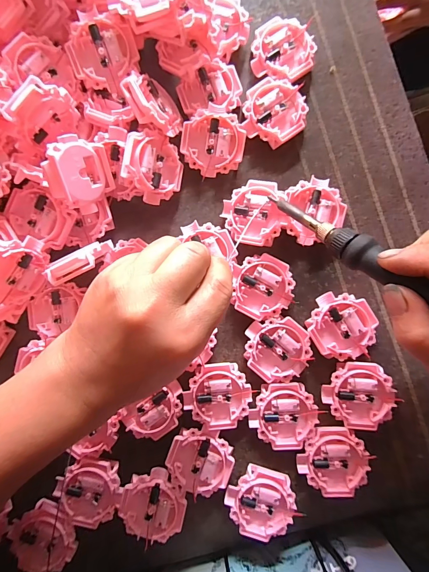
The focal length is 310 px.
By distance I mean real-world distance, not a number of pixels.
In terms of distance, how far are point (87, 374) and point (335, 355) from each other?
0.188 metres

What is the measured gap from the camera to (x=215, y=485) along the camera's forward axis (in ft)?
0.820

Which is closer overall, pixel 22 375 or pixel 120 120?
pixel 22 375

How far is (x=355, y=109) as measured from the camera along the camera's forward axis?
27.3cm

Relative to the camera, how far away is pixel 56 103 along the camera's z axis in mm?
228

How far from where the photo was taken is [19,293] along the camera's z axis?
0.794ft

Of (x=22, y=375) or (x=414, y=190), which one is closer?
(x=22, y=375)

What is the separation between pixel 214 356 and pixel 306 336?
79mm

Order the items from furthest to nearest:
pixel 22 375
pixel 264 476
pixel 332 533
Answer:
pixel 332 533, pixel 264 476, pixel 22 375

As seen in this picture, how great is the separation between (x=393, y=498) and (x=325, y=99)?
0.351 meters

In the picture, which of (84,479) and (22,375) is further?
(84,479)

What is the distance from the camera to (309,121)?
274mm

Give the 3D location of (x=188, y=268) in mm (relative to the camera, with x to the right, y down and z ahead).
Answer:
(-14, -10, 170)

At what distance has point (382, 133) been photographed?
10.69 inches

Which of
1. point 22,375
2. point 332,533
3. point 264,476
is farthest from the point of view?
point 332,533

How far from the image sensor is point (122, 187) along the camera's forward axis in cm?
26.2

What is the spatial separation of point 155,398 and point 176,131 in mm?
220

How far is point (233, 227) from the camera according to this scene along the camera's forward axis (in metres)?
0.260

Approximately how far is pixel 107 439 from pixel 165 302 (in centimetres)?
16.1

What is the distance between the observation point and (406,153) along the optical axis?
0.270 metres

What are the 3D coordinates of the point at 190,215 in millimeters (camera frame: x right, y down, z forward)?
(-21, -62, 273)

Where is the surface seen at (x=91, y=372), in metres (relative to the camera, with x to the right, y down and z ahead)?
(-0.072, 0.050, 0.181)

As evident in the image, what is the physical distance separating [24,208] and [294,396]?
267 millimetres
